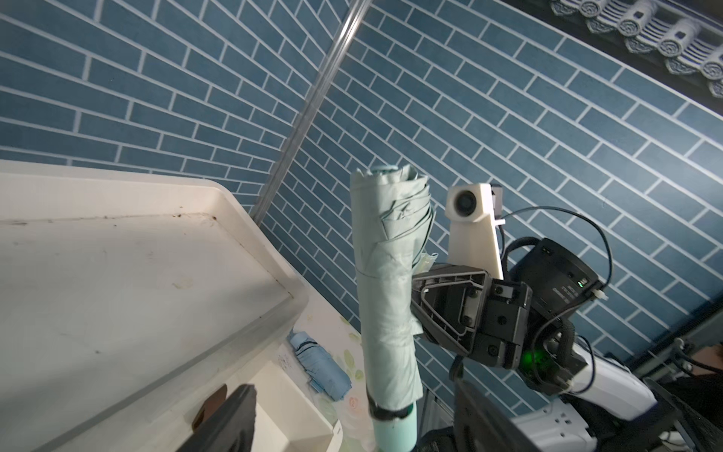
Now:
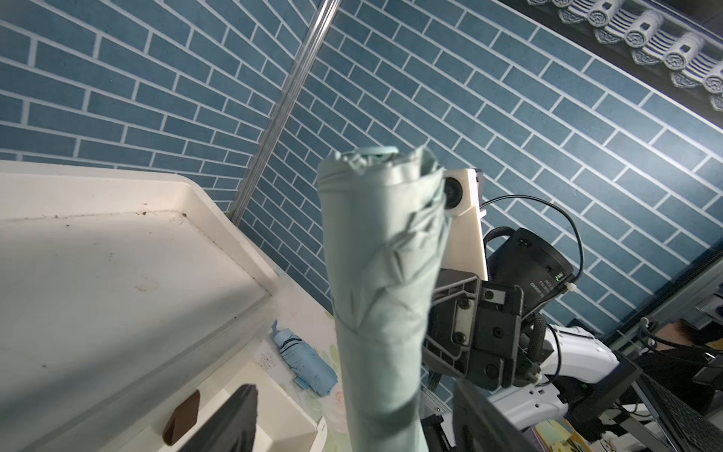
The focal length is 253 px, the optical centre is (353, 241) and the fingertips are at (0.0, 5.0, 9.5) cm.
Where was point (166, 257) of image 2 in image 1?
[199, 257]
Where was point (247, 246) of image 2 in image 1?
[271, 249]
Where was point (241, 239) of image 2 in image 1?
[266, 242]
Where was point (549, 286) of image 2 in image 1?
[573, 292]
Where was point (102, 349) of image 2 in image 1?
[144, 340]
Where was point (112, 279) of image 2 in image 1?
[152, 276]
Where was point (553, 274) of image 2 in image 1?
[576, 280]
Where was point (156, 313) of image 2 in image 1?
[190, 309]
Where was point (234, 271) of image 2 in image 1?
[259, 273]
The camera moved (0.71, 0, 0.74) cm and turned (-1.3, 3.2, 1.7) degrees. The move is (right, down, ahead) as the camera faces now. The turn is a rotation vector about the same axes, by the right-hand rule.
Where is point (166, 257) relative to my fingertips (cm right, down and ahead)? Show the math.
In image 1: (199, 257)
Lens distortion: small, but non-square pixels can throw off triangulation
Estimated depth ~ 24.2 cm
Right of the camera ~ -17.8 cm
Down from the camera ~ 1.3 cm
From the fingertips = (right, down, depth) - fingertips = (-17.8, 1.3, 24.2) - (0.0, 5.0, 9.5) = (-17.8, -3.7, 14.7) cm
Would the fingertips close on that exact spot? no
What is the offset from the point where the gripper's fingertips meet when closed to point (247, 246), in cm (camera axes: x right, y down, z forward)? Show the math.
In image 1: (271, 249)
Lens distortion: small
Without the rotation = (271, 249) rotated by (1.3, -3.2, -1.7) degrees = (255, 246)
Disparity in x = 255 - 247 = 8 px, too small to triangulate
Estimated depth ~ 30.4 cm
Right of the camera = (x - centre x) * depth / focal length = (247 - 353) * 30.4 / 253 = -12.7 cm
Down from the camera = (y - centre y) * depth / focal length = (246 - 241) * 30.4 / 253 = 0.6 cm
From the fingertips = (right, down, depth) - fingertips = (-12.7, 0.6, 30.4) - (0.0, 5.0, 9.5) = (-12.7, -4.4, 20.9) cm
Would the fingertips close on that exact spot? no
